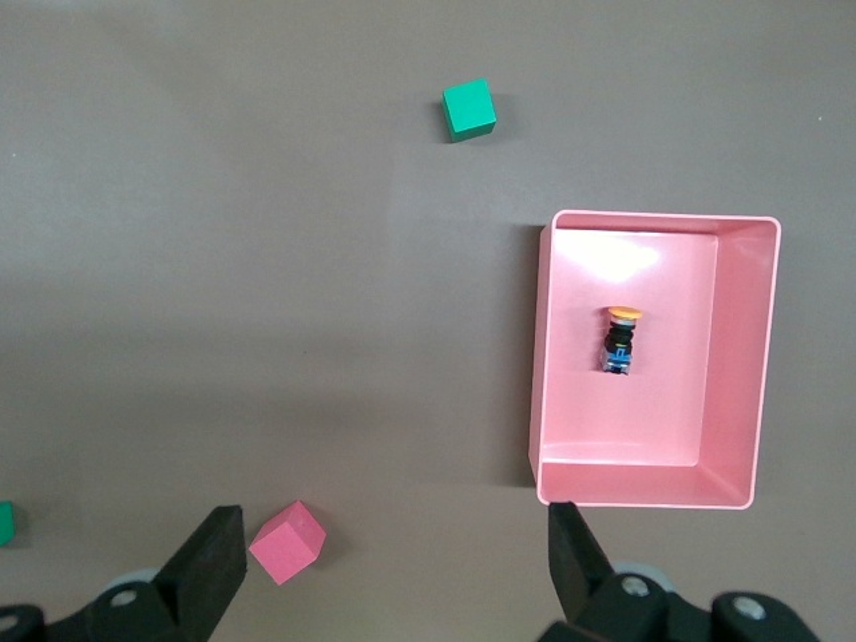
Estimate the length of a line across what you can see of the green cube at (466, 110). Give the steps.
Actual size ~ 5.3 cm
Edges: (445, 116), (492, 104)
Apparent size = sqrt((492 - 445)**2 + (116 - 104)**2) = 49 px
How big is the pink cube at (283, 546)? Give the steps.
Actual size ~ 8.1 cm
Edges: (262, 564), (316, 520)
Apparent size = sqrt((316 - 262)**2 + (564 - 520)**2) = 70 px
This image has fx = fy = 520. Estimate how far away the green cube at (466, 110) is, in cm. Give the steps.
Distance = focal length * actual size / apparent size = 520 * 5.3 / 49 = 56.2 cm
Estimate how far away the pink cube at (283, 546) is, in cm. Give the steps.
Distance = focal length * actual size / apparent size = 520 * 8.1 / 70 = 60.2 cm
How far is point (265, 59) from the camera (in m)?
0.616
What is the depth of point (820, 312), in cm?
64.8
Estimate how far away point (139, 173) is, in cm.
63.3
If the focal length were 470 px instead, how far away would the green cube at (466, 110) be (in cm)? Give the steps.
Distance = focal length * actual size / apparent size = 470 * 5.3 / 49 = 50.8 cm
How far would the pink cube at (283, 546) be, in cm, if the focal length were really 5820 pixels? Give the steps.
Distance = focal length * actual size / apparent size = 5820 * 8.1 / 70 = 673.5 cm
